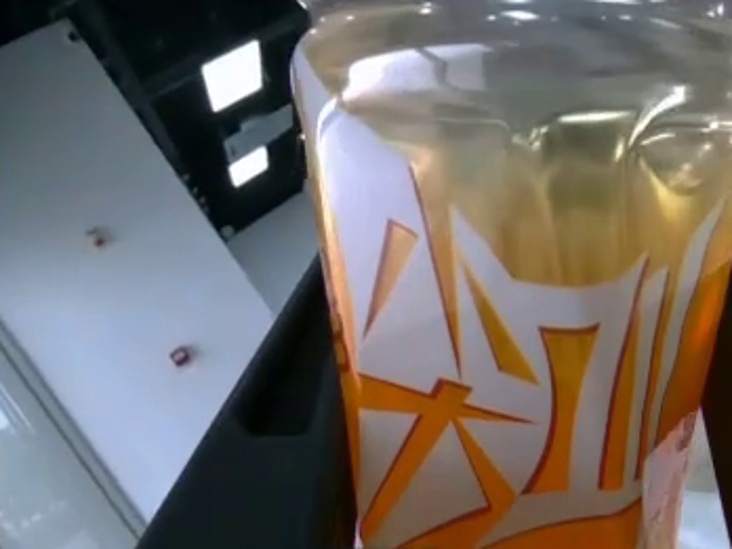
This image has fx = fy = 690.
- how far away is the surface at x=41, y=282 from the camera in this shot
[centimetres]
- roughly 306.2 cm
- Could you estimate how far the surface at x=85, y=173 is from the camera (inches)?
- roughly 122.6 in
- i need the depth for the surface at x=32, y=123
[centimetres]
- roughly 311.2 cm
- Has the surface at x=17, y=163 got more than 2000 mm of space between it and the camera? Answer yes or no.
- yes
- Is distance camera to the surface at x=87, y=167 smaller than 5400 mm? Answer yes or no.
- yes
